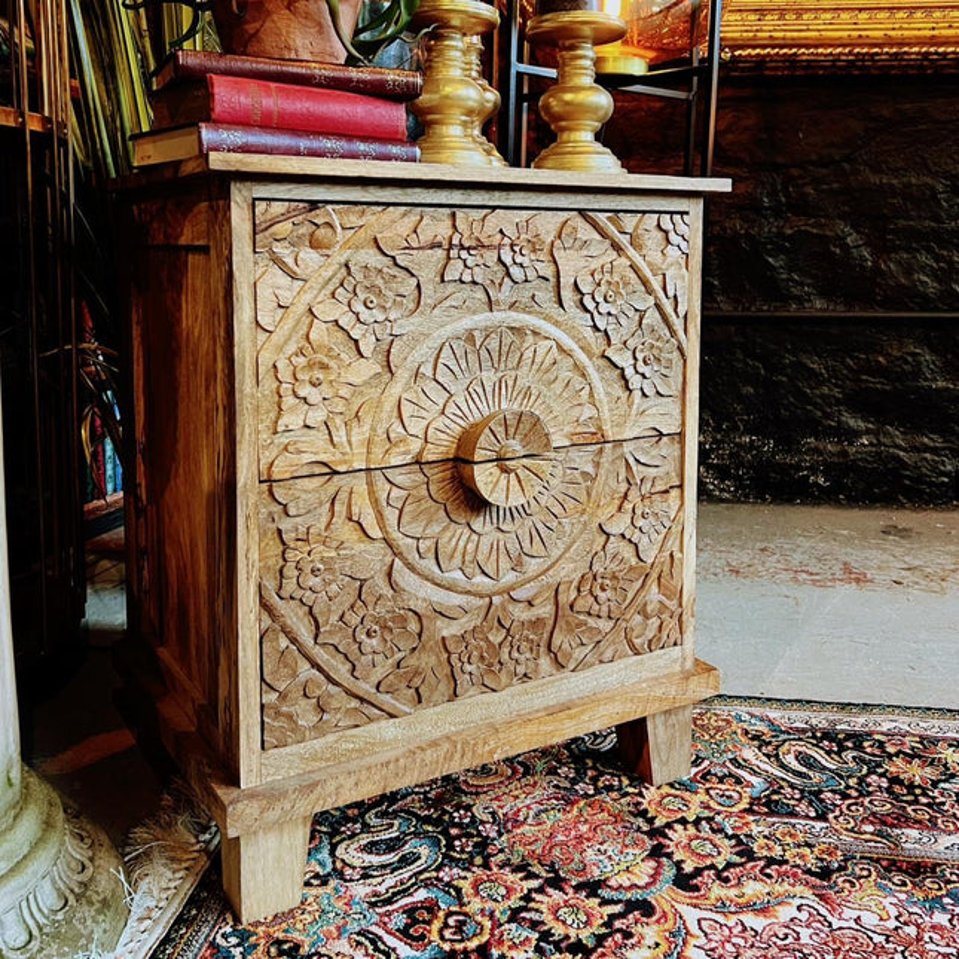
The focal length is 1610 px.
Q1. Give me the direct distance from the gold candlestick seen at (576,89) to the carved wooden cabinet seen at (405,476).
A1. 1.2 feet

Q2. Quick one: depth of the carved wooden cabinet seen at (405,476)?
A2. 4.0 feet

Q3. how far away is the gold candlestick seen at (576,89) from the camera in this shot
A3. 4.4 feet

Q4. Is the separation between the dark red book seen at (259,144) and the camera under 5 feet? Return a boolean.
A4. true

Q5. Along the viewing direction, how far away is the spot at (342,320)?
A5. 3.8 feet

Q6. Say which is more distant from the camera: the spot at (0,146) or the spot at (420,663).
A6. the spot at (0,146)

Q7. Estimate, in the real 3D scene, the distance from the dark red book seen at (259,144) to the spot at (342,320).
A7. 0.5 feet

